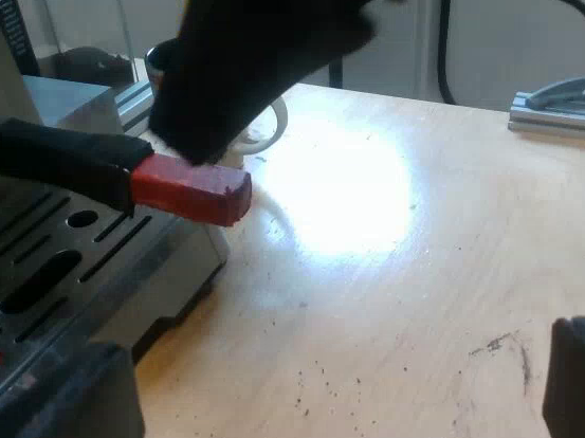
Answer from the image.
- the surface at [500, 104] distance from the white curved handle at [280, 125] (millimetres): 1184
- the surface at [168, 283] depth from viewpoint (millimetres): 387
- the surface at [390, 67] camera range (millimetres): 1598
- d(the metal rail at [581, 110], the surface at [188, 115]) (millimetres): 461
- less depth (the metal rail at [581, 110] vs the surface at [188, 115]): surface at [188, 115]
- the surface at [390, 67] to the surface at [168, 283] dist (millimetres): 1320
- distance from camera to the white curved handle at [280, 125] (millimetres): 528
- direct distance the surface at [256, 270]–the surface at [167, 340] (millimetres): 81
